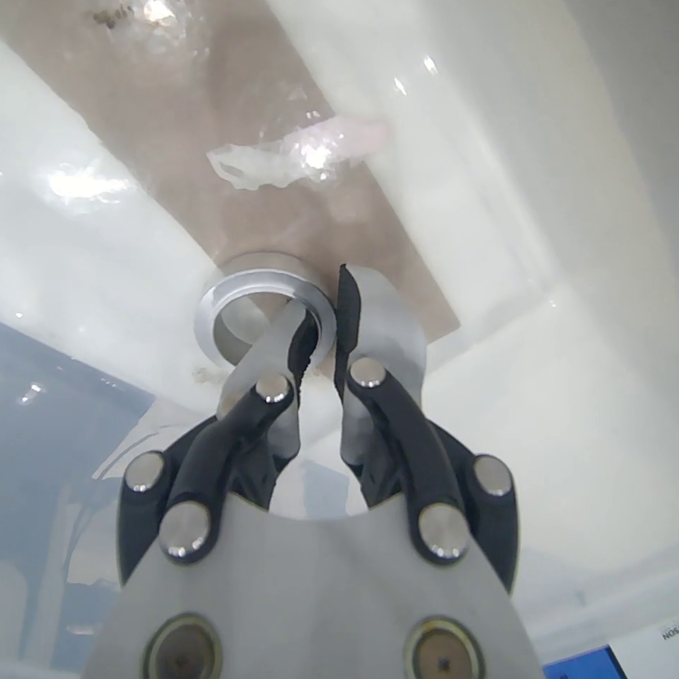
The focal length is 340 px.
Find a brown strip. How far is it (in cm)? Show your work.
Pixel: (216, 75)
Edges: (137, 176), (285, 34)
Apparent size = √((285 - 137)² + (176 - 34)²) = 205 px
Physical size ≈ 5.6 cm
Distance = focal length × physical size / apparent size = 340 × 5.6 / 205 = 9.3 cm
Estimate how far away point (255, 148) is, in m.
0.097
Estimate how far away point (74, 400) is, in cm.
14.4
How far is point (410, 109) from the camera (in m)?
0.095
